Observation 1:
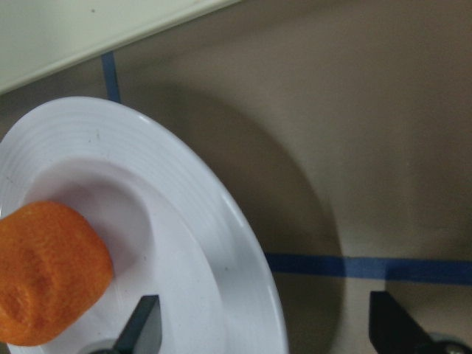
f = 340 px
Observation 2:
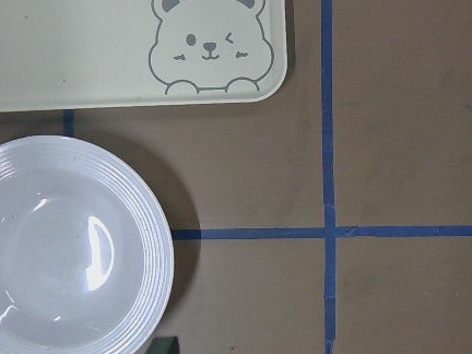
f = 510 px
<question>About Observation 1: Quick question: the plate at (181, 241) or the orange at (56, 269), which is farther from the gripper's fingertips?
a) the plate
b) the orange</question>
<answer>b) the orange</answer>
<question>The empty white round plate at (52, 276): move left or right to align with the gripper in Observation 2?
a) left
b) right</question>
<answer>b) right</answer>
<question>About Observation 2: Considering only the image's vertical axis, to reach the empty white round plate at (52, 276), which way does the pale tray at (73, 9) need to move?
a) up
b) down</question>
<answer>b) down</answer>
